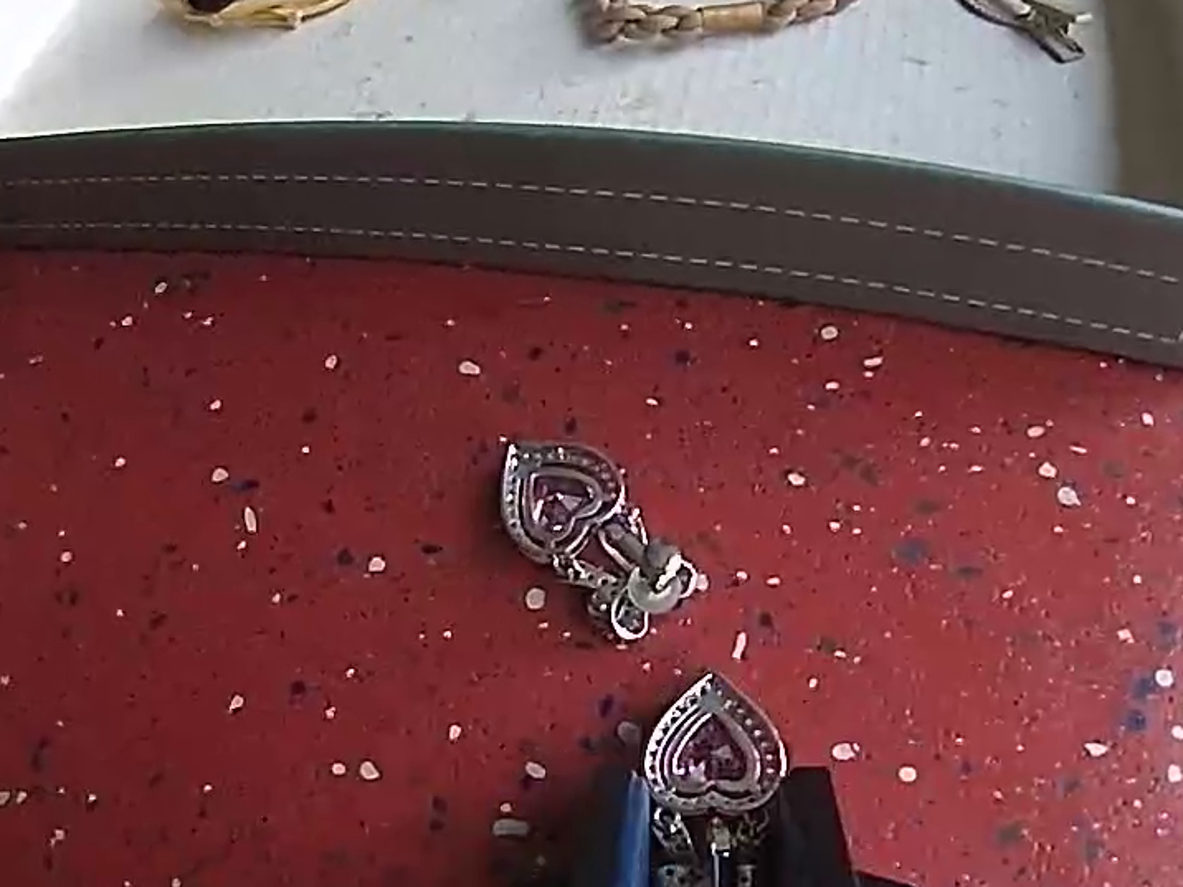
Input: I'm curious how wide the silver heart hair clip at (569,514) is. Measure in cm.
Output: 1.5 centimeters
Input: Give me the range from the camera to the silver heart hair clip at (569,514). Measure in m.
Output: 0.141 meters
